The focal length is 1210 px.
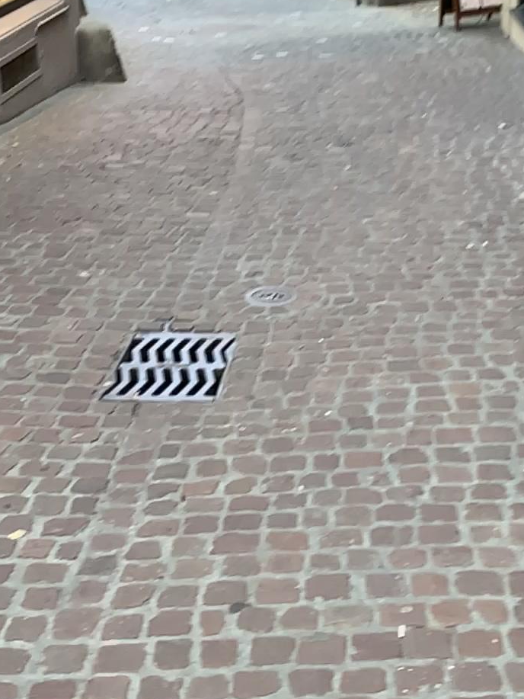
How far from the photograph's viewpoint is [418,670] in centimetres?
252

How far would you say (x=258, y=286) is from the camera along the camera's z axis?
4.87 meters

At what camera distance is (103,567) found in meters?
2.98

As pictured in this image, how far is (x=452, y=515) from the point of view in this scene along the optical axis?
3114 millimetres

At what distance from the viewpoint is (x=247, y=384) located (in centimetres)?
402

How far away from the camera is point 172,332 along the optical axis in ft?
14.6

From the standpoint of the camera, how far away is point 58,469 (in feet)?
11.4

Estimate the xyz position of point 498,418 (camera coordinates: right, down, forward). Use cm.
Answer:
(71, 21, 364)

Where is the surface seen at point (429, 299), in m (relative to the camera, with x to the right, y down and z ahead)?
(0.65, -0.19, 4.64)

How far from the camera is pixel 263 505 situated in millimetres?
3244

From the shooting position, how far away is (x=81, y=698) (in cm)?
251
